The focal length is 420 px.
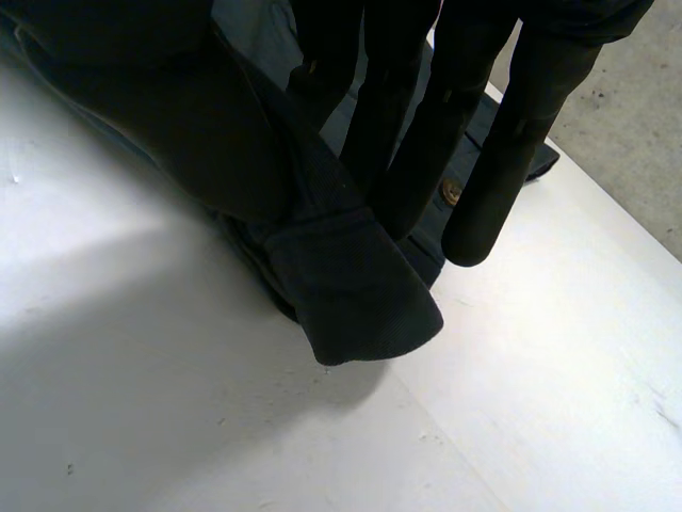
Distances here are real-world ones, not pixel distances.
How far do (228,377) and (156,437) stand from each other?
2.7cm

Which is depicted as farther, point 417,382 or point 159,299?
point 417,382

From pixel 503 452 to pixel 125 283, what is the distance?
0.509 ft

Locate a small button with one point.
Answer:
(453, 192)

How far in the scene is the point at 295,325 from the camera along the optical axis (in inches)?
6.06

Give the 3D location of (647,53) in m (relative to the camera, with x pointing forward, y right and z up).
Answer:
(0.502, 0.374, 0.240)

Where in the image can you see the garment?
(352,289)

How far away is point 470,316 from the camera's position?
212mm

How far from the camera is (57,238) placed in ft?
0.42

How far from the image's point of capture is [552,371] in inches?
8.64

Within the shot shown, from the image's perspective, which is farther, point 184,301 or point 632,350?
point 632,350

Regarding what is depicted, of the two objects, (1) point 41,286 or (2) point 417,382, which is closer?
(1) point 41,286

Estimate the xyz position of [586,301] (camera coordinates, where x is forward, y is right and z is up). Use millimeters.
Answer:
(295, 177, -35)

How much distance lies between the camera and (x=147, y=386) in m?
0.12

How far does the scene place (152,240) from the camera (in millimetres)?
145

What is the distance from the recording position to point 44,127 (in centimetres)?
15.1

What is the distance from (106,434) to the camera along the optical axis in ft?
0.34

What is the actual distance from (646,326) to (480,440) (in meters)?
0.25

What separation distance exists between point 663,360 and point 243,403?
1.051 feet
